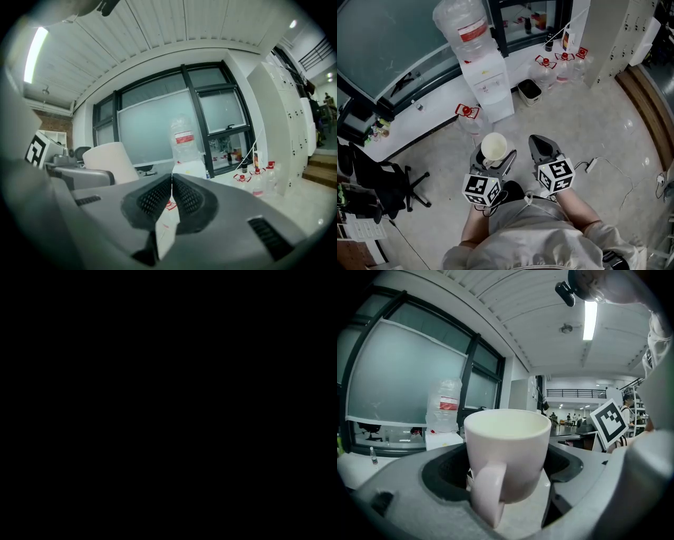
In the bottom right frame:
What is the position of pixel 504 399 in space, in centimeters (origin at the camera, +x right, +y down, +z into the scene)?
(-1.3, -12.2, 173.7)

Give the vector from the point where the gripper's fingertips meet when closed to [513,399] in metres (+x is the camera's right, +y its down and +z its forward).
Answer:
(0.165, -0.179, 1.519)

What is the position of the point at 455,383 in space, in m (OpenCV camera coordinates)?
(-0.404, -0.175, 0.577)

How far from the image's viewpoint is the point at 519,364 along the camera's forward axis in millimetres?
2059

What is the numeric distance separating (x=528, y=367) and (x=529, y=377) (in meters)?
0.37

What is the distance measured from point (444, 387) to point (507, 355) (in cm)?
183.7

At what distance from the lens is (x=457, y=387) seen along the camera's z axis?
0.60 meters

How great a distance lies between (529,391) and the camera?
1.54 m

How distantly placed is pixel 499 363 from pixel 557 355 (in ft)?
5.43

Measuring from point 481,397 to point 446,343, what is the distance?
44.63 inches

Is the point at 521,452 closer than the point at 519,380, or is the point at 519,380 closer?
the point at 521,452

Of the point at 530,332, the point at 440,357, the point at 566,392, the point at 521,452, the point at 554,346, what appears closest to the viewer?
the point at 521,452

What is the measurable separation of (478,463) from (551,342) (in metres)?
2.35

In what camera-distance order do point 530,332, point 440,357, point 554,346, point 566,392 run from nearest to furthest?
point 440,357 → point 530,332 → point 554,346 → point 566,392

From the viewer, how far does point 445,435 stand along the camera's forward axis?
537 mm

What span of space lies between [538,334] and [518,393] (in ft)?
4.60

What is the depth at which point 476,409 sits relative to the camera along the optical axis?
4.485 ft

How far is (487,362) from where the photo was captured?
165.2 cm

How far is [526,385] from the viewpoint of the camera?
59.14 inches

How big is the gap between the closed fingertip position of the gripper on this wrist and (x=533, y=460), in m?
0.05

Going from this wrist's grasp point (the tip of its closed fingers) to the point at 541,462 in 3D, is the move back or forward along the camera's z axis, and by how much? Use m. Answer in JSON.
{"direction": "back", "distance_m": 0.039}

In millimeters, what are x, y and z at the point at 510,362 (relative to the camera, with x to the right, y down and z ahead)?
(140, -1039, 1804)

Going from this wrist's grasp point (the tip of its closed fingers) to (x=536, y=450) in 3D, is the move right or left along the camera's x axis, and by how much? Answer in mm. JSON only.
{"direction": "right", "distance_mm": 19}

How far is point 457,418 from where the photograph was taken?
3.522 feet

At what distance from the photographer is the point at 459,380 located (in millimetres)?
615

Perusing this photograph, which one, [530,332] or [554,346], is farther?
[554,346]

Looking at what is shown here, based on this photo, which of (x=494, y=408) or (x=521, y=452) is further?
(x=494, y=408)
